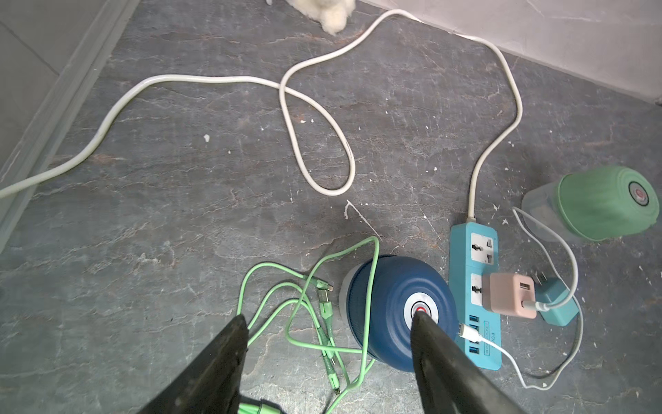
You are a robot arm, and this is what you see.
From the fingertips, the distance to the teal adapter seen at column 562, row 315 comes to 378 mm.
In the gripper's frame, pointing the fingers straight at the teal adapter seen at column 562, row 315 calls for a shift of 303 mm to the right and 177 mm down.
